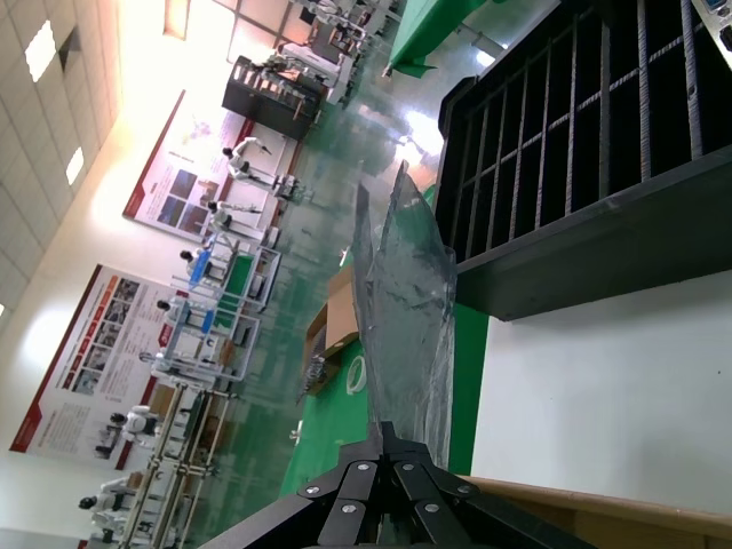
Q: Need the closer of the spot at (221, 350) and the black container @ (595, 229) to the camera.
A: the black container @ (595, 229)
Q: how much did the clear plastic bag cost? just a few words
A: can't tell from the photo
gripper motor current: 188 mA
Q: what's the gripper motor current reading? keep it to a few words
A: 188 mA
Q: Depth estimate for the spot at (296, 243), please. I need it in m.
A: approx. 6.46 m
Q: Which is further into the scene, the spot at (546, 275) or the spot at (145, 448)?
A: the spot at (145, 448)
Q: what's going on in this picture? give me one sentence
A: a black robot gripper holds a crumpled piece of clear plastic near a black slotted container on a white surface, with a big room full of robots and wall posters behind it.
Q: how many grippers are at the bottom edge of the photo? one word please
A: one
